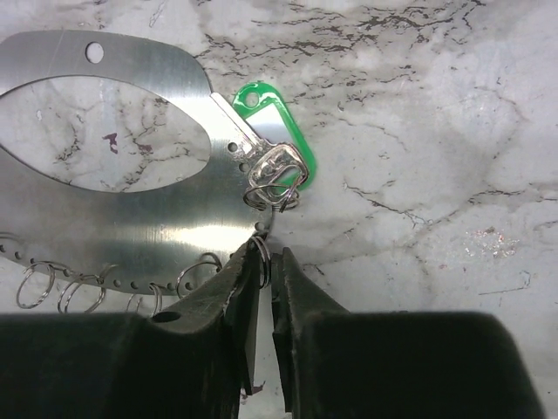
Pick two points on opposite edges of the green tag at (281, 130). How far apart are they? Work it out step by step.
Actual size ≈ 4.6 cm
Endpoints: (244, 85), (315, 171)
Size in the image = √((315 − 244)² + (171 − 85)²) = 112 px
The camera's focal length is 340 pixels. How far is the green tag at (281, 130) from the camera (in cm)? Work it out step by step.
Distance = focal length × actual size / size in the image = 340 × 4.6 / 112 = 14.0 cm
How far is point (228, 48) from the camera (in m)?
0.139
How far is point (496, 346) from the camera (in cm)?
3.3
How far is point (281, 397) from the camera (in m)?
0.169
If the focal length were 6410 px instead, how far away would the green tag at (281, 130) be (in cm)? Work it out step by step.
Distance = focal length × actual size / size in the image = 6410 × 4.6 / 112 = 263.3 cm
